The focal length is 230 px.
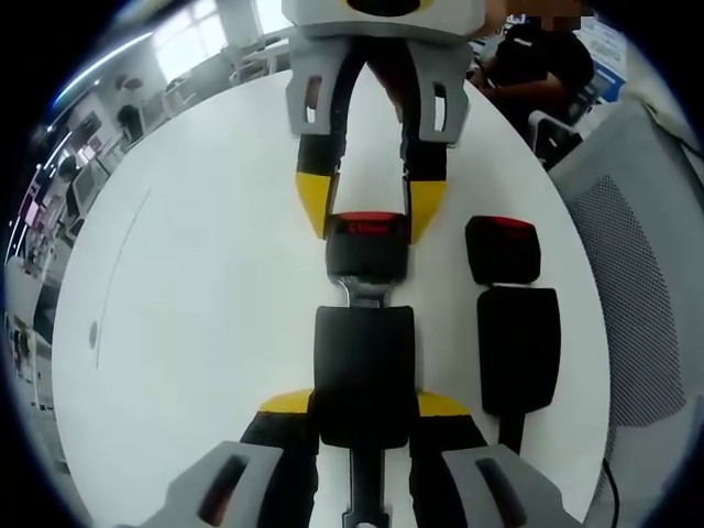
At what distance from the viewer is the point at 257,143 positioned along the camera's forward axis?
224 millimetres

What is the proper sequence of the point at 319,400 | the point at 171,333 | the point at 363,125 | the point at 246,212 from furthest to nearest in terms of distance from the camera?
1. the point at 363,125
2. the point at 246,212
3. the point at 171,333
4. the point at 319,400

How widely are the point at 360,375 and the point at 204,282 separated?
0.14 m

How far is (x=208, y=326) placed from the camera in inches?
5.50

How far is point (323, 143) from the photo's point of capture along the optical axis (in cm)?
11.3

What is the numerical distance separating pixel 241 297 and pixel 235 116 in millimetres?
346

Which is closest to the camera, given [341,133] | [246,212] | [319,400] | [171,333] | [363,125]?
[319,400]

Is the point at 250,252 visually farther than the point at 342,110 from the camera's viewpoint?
Yes

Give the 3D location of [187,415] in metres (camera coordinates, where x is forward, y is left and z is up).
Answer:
(0.113, 0.127, -0.097)

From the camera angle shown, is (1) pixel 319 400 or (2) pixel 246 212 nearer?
(1) pixel 319 400

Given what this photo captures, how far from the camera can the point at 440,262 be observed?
0.15 meters

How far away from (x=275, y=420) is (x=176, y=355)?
0.409 ft

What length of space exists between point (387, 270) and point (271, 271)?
8.1cm

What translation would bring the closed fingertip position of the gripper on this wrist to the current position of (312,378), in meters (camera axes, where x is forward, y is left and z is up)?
(0.009, 0.032, 0.002)

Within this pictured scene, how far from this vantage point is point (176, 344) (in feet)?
0.44

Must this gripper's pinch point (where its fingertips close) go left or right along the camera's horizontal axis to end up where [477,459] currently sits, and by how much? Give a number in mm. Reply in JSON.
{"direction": "right", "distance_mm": 30}

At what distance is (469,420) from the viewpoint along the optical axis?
0.07m

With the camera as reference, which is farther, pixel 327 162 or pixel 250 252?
pixel 250 252

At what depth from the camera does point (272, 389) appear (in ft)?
0.40

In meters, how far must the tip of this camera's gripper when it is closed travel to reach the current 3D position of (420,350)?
0.04

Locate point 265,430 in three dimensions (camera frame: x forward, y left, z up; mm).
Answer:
(66, 35, -53)

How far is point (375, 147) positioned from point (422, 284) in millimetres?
147

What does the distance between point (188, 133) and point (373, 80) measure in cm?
36.2

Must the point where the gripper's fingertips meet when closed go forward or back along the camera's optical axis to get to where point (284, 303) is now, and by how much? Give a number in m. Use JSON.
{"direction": "forward", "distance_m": 0.029}

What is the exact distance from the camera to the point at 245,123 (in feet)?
0.84

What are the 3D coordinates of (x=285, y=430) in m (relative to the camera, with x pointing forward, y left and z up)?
(0.068, 0.027, -0.053)

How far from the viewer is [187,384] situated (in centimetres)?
12.2
